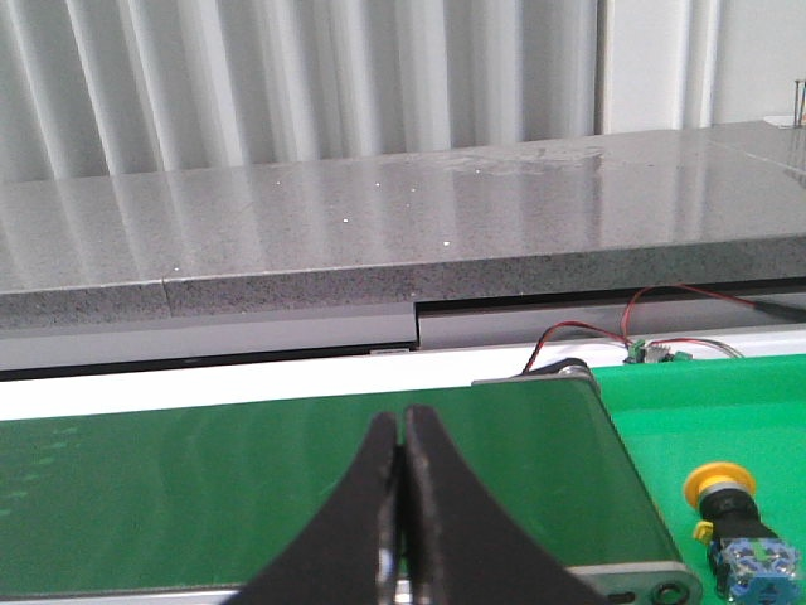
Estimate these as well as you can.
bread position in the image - Bread not visible.
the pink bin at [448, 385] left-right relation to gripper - No pink bin in this image.
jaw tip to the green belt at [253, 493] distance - 234 millimeters.
